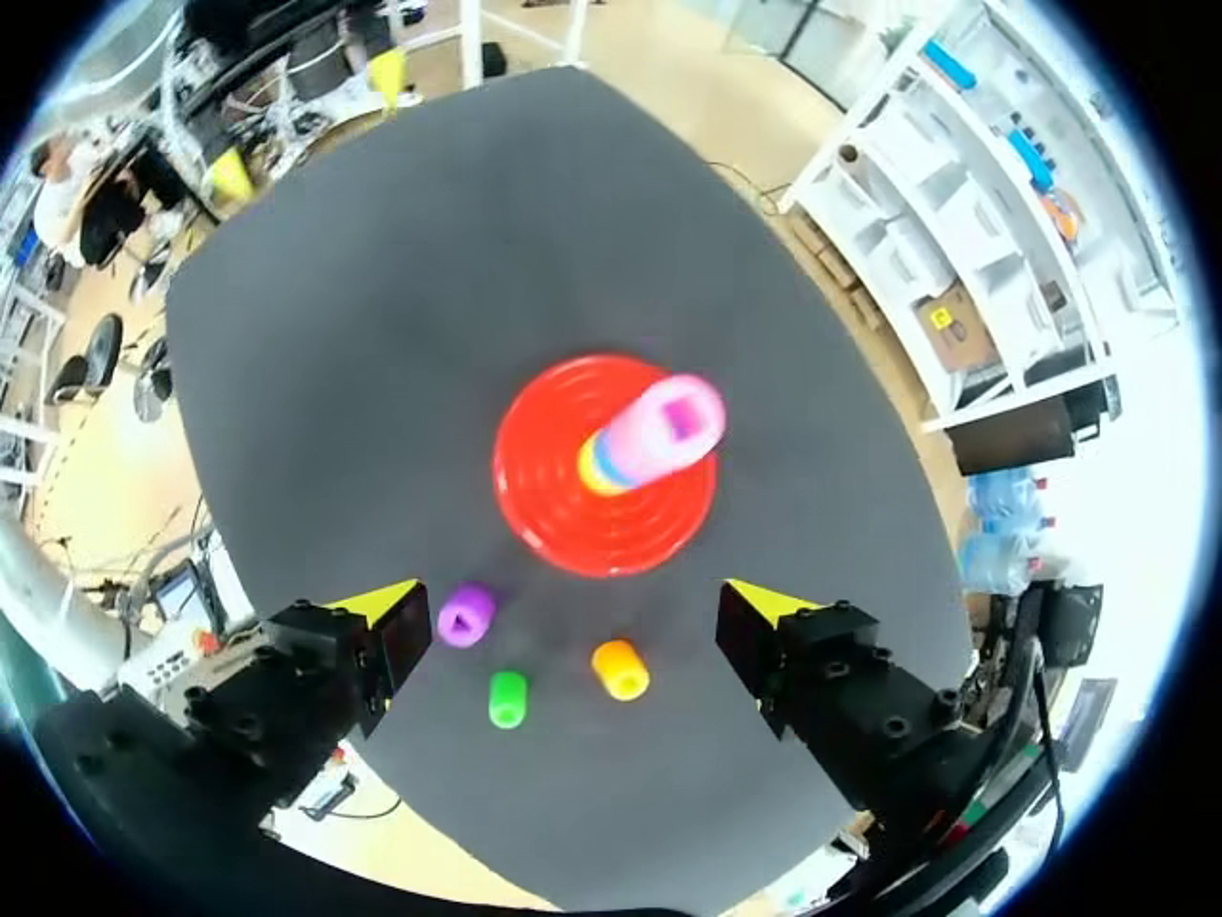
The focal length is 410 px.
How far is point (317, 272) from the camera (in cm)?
30.9
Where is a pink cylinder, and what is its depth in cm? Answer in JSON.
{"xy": [673, 425], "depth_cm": 15.6}
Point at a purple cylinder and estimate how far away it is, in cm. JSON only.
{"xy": [464, 619], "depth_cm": 24.4}
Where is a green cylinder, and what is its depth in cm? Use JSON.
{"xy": [506, 696], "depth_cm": 24.2}
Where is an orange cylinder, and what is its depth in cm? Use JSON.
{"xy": [621, 669], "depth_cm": 24.7}
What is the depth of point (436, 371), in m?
0.31
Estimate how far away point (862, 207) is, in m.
0.98
